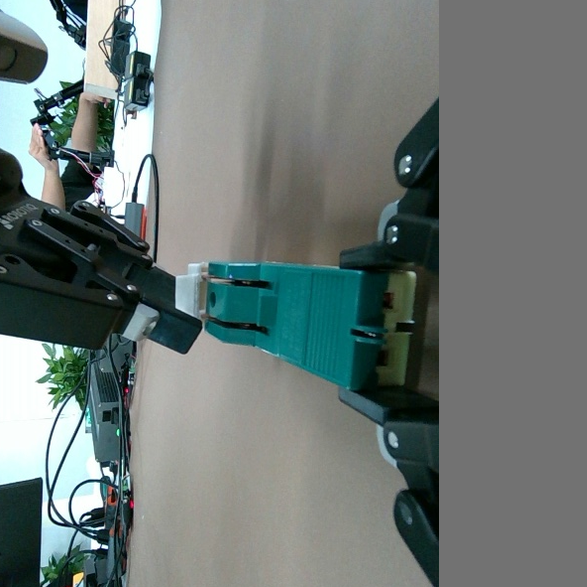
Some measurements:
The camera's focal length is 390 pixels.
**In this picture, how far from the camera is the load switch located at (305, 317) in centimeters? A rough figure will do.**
16 cm

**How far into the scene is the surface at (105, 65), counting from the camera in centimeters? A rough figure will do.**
112 cm

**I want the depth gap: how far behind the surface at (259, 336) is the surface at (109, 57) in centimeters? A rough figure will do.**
82 cm

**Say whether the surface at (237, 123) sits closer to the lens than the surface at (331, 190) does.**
No

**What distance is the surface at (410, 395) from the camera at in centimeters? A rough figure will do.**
14 cm

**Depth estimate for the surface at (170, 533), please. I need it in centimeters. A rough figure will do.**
43 cm

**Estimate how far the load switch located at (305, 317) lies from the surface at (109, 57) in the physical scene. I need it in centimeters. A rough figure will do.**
111 cm

